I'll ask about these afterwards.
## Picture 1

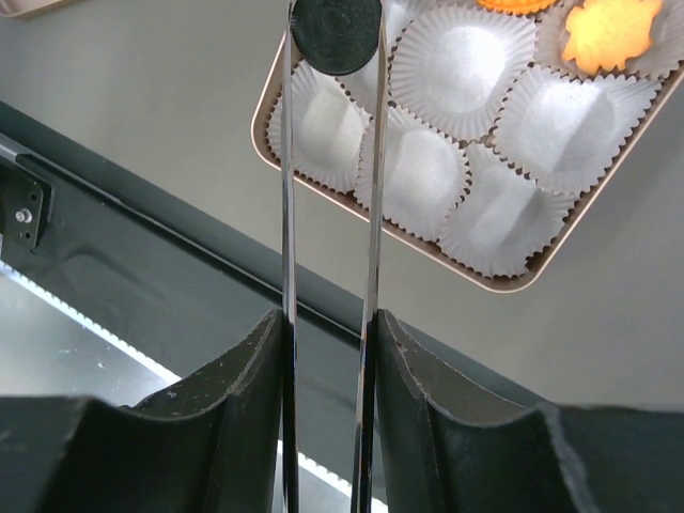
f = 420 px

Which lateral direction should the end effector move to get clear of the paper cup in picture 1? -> left
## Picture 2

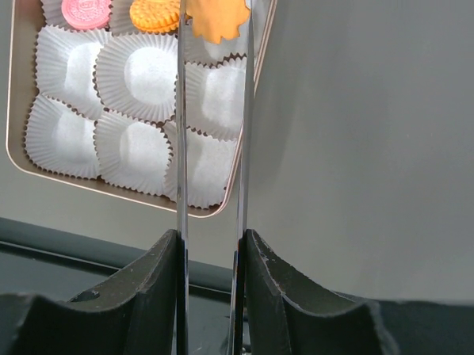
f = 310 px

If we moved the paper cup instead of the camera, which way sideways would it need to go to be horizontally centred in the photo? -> right
